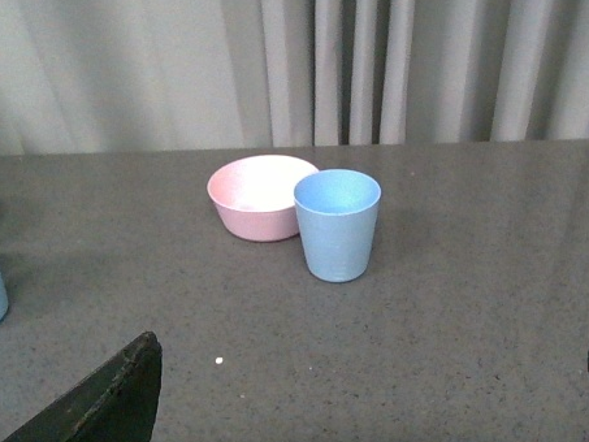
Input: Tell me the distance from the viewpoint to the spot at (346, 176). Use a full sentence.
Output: The range from the camera to the spot at (346, 176) is 477 mm.
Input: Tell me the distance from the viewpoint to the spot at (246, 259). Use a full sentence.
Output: The range from the camera to the spot at (246, 259) is 511 mm.
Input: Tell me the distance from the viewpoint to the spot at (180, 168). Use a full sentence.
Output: The range from the camera to the spot at (180, 168) is 692 mm.
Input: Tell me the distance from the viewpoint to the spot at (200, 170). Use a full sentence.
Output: The range from the camera to the spot at (200, 170) is 681 mm.
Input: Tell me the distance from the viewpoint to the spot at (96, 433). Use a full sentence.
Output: The range from the camera to the spot at (96, 433) is 77 mm.
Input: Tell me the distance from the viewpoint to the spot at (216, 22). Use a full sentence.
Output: The range from the camera to the spot at (216, 22) is 644 mm.
